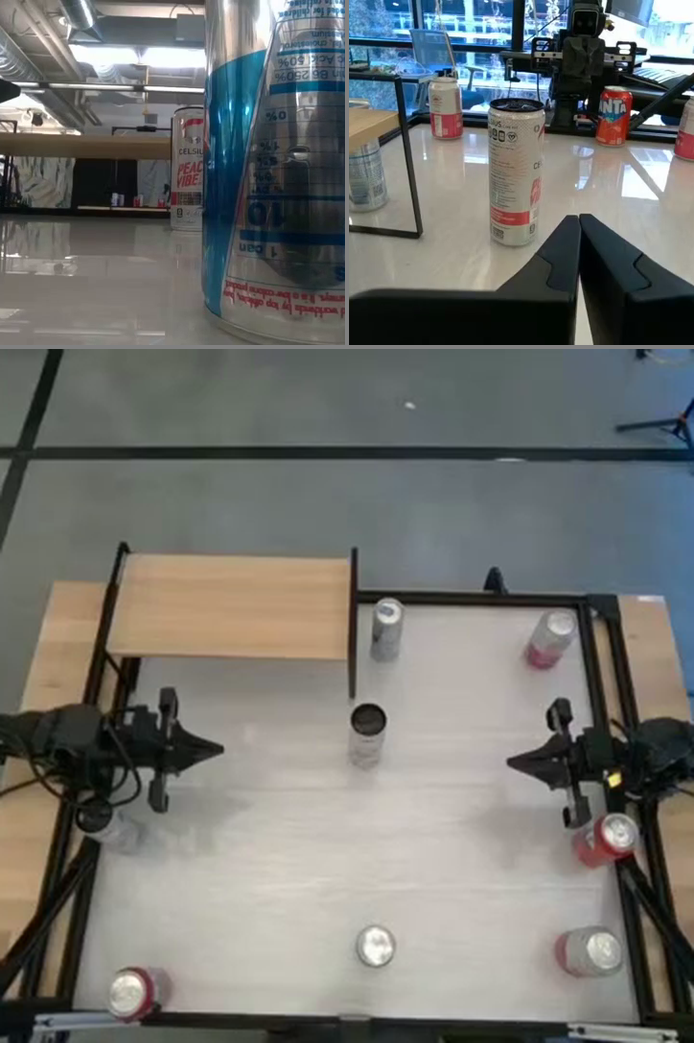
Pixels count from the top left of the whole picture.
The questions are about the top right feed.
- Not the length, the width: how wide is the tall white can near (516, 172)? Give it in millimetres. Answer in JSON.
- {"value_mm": 54}
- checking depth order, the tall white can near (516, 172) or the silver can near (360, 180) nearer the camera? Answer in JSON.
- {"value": "tall white can"}
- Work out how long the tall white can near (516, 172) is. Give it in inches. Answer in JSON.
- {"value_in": 6.6}
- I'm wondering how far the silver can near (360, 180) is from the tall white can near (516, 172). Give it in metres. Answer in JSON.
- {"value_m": 0.214}
